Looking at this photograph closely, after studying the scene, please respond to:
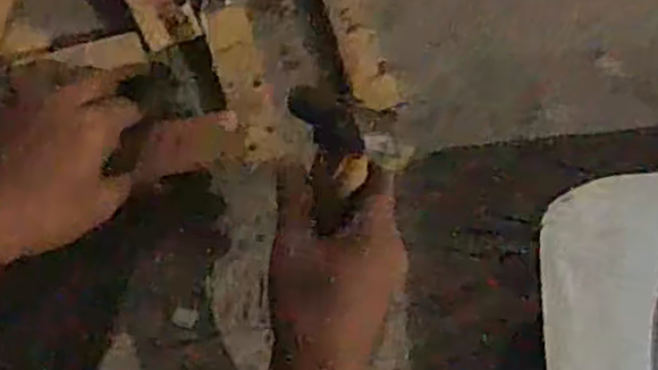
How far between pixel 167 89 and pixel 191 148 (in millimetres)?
45

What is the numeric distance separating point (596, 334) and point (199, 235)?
30.5 centimetres

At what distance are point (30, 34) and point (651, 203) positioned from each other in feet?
1.468

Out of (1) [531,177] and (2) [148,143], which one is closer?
(2) [148,143]

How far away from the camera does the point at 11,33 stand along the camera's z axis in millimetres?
518

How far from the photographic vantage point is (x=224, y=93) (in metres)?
0.558

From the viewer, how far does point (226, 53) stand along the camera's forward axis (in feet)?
1.845

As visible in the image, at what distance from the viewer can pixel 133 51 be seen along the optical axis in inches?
21.34

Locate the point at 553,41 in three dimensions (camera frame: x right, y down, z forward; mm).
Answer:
(163, -105, 607)

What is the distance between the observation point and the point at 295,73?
574 millimetres

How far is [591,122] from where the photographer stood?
0.600 metres

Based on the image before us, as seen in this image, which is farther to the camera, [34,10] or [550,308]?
[550,308]

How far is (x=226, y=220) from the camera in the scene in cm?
52.8

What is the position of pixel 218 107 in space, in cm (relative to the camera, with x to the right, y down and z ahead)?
(-7.6, -5.4, 55.7)

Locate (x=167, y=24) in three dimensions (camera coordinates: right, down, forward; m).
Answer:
(-0.111, -0.110, 0.549)

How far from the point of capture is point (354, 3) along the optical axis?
0.583m

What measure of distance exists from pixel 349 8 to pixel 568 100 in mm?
175

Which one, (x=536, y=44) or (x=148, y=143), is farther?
(x=536, y=44)

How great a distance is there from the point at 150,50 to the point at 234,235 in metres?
0.140

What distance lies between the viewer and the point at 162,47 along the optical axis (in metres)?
0.548

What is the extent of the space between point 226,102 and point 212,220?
0.086m
